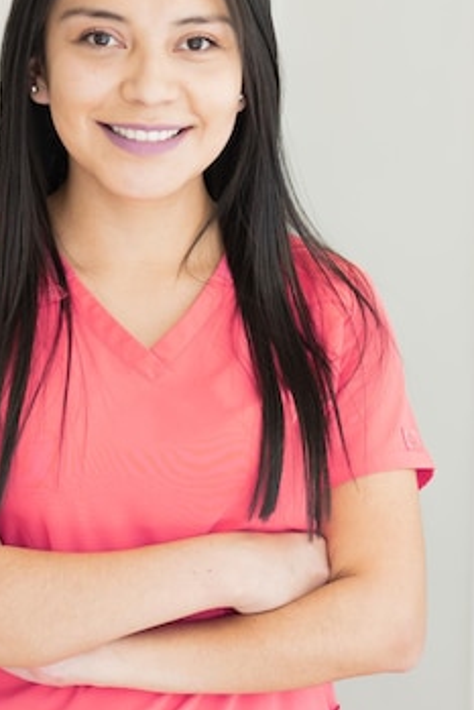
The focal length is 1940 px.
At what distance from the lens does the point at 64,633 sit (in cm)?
152

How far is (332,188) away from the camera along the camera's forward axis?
2.80 m

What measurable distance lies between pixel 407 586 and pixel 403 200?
1.28 m

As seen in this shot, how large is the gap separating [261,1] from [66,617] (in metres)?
0.54

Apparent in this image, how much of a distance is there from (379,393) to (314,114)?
116 centimetres

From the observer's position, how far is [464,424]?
291cm

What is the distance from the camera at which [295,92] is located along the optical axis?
2753mm

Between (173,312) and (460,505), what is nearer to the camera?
(173,312)

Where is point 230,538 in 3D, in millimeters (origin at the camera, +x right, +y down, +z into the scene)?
(-5, 149, 1590)

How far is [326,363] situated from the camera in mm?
1660

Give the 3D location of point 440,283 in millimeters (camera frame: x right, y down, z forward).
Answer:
(302, -106, 2894)

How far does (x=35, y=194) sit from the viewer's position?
168 centimetres

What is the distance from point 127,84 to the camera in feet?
5.15

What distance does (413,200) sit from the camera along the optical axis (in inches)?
112

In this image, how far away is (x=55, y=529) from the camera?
1598 mm

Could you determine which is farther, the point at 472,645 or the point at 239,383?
the point at 472,645

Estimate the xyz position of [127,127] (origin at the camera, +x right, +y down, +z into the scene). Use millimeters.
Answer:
(-90, -186, 1581)

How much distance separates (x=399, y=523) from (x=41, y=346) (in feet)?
1.11

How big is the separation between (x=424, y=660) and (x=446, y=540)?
18 centimetres

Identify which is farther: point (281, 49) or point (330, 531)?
point (281, 49)

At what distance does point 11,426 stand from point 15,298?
0.38 ft
